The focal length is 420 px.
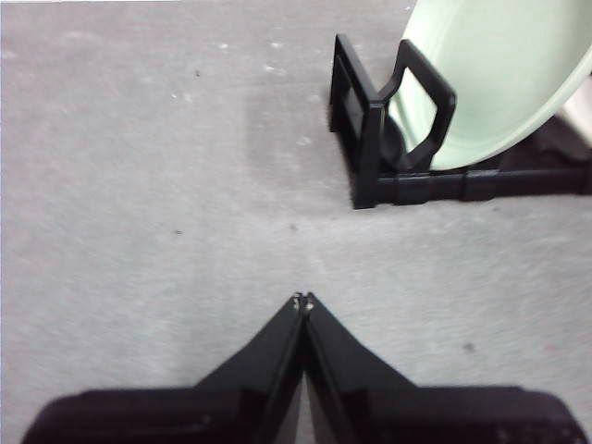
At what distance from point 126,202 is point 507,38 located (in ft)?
0.924

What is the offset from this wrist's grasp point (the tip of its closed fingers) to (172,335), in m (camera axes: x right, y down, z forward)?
(-0.066, 0.030, 0.081)

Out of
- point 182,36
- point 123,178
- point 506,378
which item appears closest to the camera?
point 506,378

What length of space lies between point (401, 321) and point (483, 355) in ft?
0.138

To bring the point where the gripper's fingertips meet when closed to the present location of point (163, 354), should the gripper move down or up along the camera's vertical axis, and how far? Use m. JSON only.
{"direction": "down", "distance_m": 0.038}

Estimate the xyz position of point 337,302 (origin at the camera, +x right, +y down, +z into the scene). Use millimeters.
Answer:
(19, 44, 232)

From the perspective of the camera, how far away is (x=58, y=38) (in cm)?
49.9

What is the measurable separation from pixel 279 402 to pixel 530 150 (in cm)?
33.7

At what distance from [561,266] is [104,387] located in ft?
0.848

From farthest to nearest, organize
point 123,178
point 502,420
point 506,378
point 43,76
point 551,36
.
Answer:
point 43,76 → point 123,178 → point 551,36 → point 506,378 → point 502,420

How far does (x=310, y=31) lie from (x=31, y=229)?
427 mm

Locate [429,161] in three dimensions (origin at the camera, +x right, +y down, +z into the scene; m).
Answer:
(0.086, -0.041, 0.284)

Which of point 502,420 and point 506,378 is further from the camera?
point 506,378

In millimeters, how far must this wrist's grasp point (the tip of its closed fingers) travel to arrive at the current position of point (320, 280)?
111

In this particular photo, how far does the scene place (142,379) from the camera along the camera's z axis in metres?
0.196

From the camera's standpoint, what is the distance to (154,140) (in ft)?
1.128

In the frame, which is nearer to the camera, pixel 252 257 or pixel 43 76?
pixel 252 257

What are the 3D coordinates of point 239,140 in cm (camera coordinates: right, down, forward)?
(-5.3, -6.9, 35.0)

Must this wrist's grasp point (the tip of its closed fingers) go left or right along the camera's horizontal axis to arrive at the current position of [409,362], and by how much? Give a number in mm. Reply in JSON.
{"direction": "right", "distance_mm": 52}

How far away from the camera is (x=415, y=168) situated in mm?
289

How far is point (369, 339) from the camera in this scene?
0.216 metres

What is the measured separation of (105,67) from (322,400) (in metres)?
0.457

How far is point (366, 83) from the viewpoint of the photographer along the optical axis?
26.1cm

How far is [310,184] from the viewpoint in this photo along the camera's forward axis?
310 millimetres

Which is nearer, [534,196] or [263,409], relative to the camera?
[263,409]

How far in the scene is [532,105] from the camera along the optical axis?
0.817 feet

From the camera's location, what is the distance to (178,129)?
0.358 meters
